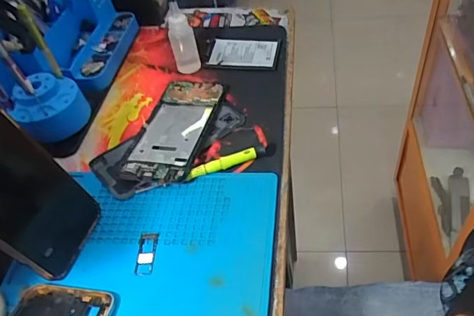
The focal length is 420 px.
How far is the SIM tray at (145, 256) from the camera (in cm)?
37.2
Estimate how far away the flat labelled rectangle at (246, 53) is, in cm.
55.9
